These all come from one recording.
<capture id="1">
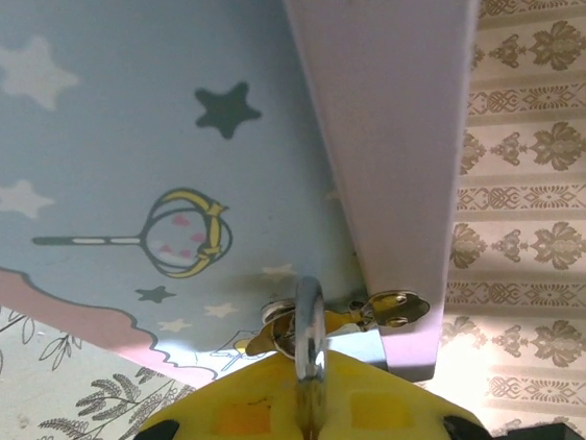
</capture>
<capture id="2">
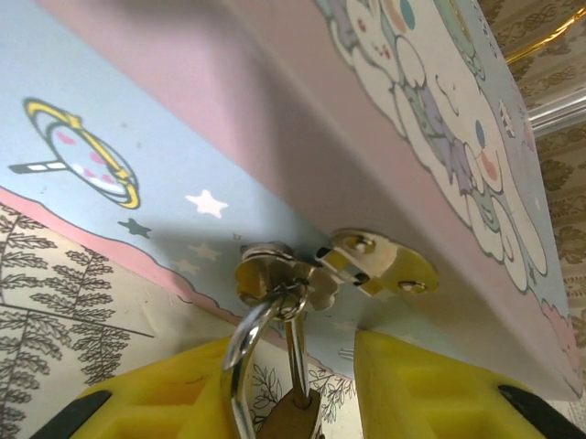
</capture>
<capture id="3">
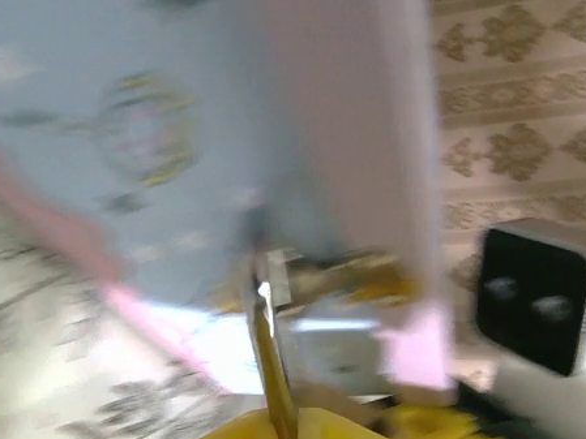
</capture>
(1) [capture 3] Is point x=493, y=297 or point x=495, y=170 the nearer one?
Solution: Closer: point x=493, y=297
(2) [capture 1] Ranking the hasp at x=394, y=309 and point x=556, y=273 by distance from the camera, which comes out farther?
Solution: Point x=556, y=273, by depth.
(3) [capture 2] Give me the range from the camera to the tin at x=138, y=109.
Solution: The camera is 4.5 centimetres from the tin at x=138, y=109.
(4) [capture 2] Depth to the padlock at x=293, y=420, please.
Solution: Looks like 9.1 centimetres.
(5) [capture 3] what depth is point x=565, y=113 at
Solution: Its depth is about 59.5 centimetres.
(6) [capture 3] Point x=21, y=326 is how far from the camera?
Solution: About 9.7 centimetres from the camera.
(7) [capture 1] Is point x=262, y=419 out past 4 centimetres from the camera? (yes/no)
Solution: yes
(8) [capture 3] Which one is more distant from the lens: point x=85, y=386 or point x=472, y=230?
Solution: Point x=472, y=230 is more distant.
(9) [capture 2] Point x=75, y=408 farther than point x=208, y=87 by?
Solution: My estimate is 2.0 centimetres.
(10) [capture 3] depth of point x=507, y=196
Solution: Estimated at 60.8 centimetres.
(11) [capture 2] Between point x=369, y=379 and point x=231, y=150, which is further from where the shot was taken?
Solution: I think point x=369, y=379.
